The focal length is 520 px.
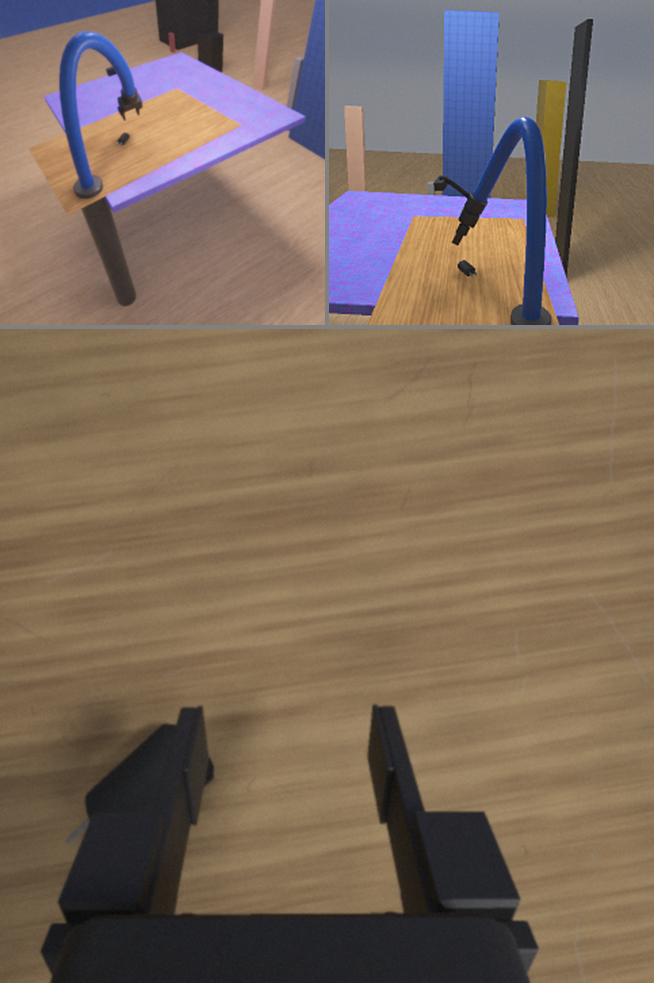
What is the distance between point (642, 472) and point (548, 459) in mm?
43

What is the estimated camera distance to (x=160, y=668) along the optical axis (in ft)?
0.711

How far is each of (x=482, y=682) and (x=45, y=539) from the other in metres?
0.198

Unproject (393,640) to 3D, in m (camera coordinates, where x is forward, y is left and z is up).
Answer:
(0.230, -0.029, 0.007)

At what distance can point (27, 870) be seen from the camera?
219 mm

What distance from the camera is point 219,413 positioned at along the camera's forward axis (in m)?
0.208

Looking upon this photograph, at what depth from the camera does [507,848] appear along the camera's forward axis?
250mm

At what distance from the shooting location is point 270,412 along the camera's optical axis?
0.210 m

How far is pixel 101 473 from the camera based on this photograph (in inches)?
8.02

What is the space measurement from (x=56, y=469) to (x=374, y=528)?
0.133 metres

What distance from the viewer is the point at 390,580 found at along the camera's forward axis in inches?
8.90

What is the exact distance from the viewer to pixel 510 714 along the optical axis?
0.242m

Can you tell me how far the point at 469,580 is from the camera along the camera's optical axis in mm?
231

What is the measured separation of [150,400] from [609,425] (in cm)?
19.4

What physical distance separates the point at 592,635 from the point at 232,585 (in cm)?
16.3

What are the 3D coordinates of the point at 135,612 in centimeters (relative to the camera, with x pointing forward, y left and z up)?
(21.2, 8.1, 1.8)

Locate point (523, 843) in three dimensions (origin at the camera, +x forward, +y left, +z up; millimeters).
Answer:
(251, -92, -88)
